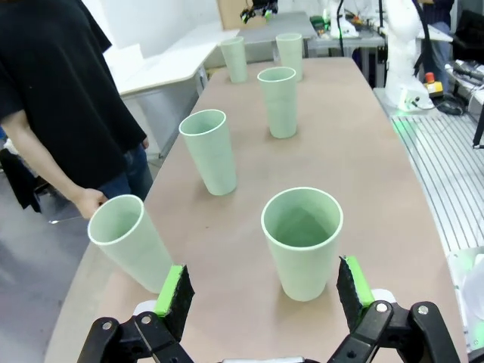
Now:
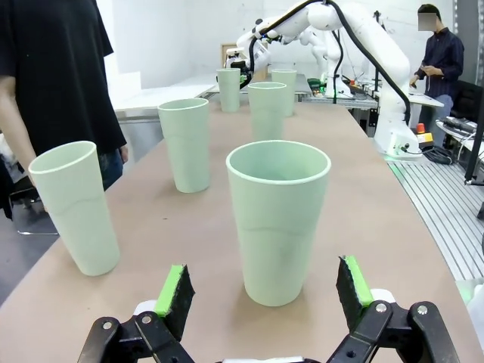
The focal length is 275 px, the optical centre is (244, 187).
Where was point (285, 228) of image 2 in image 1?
[310, 268]
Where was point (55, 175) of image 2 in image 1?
[119, 244]
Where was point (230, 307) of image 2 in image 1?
[272, 305]
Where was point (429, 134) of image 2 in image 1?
[439, 84]
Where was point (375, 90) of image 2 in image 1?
[381, 26]
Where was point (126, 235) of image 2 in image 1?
[176, 249]
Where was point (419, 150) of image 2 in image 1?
[429, 102]
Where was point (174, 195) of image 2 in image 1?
[207, 199]
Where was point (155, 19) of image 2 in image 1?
out of view
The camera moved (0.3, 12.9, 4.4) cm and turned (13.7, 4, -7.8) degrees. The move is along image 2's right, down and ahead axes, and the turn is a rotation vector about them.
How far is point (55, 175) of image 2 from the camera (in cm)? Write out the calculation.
Same point in image 1: (119, 244)
Lens distortion: too large to triangulate
Depth by eye ≈ 23.1 cm
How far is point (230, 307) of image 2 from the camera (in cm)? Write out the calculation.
Same point in image 1: (272, 305)
Lens distortion: too large to triangulate
Depth by eye ≈ 28.3 cm
